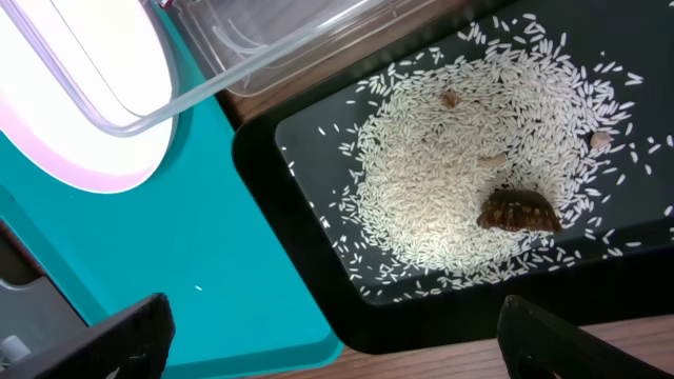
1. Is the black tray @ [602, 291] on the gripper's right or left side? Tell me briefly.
Hmm, right.
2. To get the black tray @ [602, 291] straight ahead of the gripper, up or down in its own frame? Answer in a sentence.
Move the gripper down.
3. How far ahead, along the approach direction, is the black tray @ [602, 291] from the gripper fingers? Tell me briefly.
Looks like 3.7 inches.
